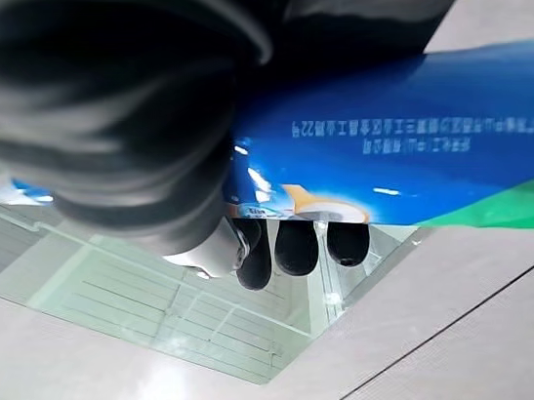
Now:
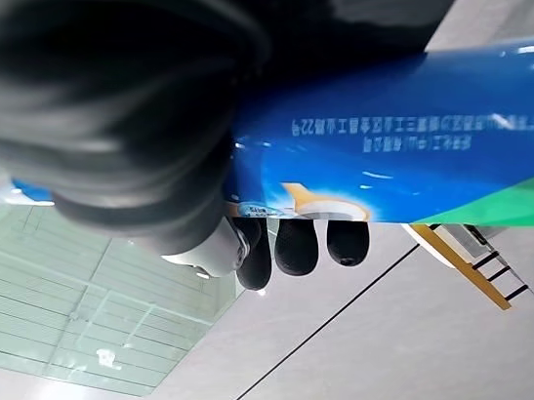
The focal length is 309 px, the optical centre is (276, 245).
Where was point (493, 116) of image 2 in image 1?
moved
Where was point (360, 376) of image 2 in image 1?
[468, 387]
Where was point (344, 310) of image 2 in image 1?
[454, 317]
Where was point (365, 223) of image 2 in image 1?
on the gripper
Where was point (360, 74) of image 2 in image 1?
on the gripper
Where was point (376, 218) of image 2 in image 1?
on the gripper
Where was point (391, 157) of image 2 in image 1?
on the gripper
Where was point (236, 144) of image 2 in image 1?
on the gripper
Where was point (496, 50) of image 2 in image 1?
on the gripper
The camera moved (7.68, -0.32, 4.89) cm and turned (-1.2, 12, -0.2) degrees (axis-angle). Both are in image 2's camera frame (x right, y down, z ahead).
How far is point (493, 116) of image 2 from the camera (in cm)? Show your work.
Same point in image 1: it moved, so can't triangulate
Depth ≈ 6.3 cm
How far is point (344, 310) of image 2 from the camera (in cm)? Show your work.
Same point in image 1: (454, 317)
Lens distortion: small
Without the rotation = (454, 317) rotated by (1.2, -12, 0.2) degrees = (375, 305)
Disparity in x = 375 − 344 = 31 px
Pixels from centre = 375 − 276 = 99 px
Depth = (focal length × move right − pixels from centre × move ahead) ÷ disparity = (309 × 7.68 − 99 × 4.89) ÷ 31 = (2373.12 − 484.11) ÷ 31 = 1889.01 ÷ 31 = 60.9 cm
